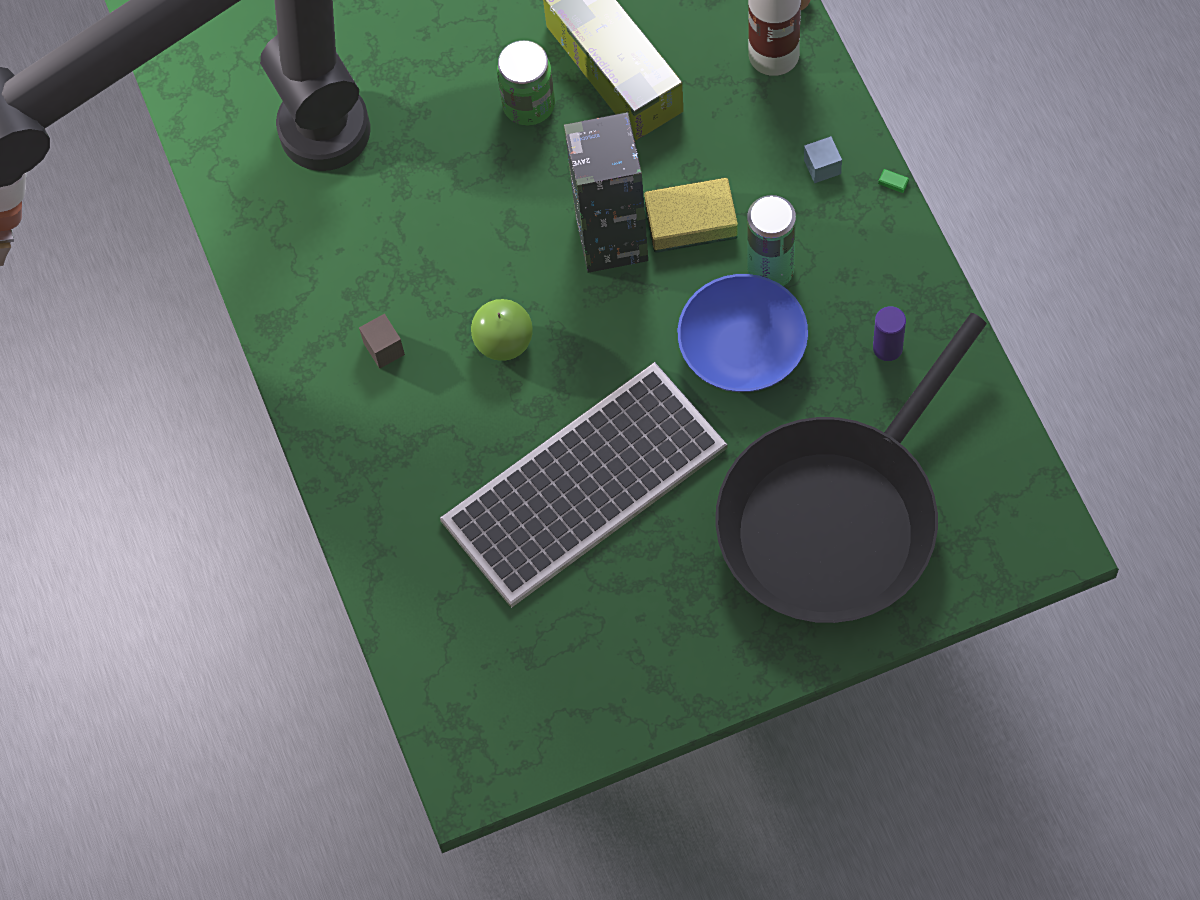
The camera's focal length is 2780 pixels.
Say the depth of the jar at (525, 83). Approx. 10.4 feet
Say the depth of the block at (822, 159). Approx. 10.4 feet
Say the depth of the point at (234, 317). Approx. 10.4 feet
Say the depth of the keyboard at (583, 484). Approx. 10.0 feet
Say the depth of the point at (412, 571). Approx. 10.0 feet
